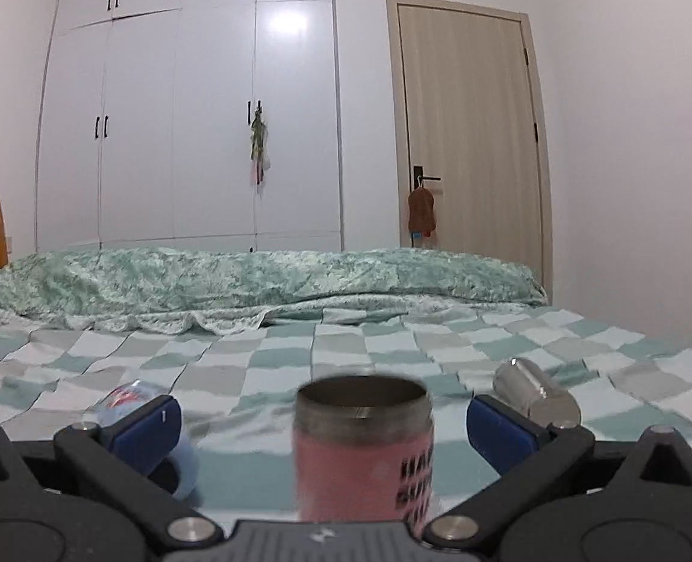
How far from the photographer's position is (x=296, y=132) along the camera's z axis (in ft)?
7.386

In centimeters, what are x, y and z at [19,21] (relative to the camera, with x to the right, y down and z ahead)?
(-175.5, -143.7, 166.1)

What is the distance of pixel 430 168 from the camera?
2353mm

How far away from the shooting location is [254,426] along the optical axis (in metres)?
0.454

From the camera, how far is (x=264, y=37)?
219.1 cm

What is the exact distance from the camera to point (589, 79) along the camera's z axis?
1971 mm

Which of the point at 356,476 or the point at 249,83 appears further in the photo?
the point at 249,83

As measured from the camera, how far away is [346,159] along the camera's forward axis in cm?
229.3

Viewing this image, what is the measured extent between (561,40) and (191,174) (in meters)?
2.233

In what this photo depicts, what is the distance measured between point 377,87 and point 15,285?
1.981m

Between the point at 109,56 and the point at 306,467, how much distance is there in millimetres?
2670

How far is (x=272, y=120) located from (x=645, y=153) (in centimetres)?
185.4

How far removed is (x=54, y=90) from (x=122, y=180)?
77.6 cm

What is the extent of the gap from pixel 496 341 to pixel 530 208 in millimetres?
1873

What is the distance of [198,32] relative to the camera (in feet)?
7.024

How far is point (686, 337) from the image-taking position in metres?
1.471

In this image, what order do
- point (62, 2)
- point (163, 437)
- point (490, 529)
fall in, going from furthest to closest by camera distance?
point (62, 2), point (163, 437), point (490, 529)

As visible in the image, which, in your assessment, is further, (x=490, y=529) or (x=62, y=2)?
(x=62, y=2)

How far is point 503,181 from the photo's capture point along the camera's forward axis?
7.911 feet

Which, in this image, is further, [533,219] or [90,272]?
[533,219]

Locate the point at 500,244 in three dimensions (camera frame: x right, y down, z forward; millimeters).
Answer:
(871, -206, 2431)

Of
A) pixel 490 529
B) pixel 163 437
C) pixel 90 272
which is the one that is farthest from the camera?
pixel 90 272

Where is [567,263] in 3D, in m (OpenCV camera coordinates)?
(1.282, -0.103, 2.392)
